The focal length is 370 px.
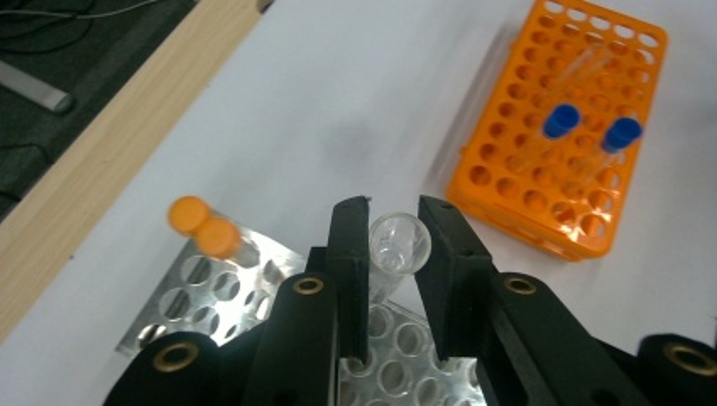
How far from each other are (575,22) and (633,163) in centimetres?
14.7

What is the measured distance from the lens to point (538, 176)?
291 mm

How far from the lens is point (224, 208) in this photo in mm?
326

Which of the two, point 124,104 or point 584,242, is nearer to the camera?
point 584,242

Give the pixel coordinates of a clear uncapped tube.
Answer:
(399, 252)

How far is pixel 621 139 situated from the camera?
20.9cm

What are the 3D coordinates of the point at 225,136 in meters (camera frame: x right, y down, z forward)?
(-0.128, -0.065, 0.352)

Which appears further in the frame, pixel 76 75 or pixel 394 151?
pixel 76 75

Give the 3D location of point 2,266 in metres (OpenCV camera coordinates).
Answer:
(-0.321, 0.057, 0.329)

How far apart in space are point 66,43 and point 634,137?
63.93 inches

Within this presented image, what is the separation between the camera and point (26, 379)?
278 mm

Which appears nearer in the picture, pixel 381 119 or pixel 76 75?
pixel 381 119

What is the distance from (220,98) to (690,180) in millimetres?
455

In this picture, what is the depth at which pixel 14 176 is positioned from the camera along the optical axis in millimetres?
1070

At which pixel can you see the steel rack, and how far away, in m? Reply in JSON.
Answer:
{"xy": [210, 296], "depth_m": 0.229}

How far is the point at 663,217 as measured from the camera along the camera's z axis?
325mm

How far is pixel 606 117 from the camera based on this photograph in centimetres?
30.4

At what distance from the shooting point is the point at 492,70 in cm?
37.9

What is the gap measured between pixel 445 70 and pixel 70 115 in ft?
4.122
